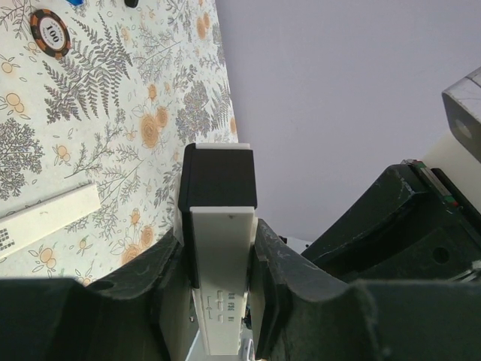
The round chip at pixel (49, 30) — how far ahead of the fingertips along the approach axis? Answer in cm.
Around 20 centimeters forward.
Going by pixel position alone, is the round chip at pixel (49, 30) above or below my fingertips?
In the 2D image, the round chip at pixel (49, 30) is above the fingertips.
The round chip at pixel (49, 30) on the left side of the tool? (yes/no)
Yes.
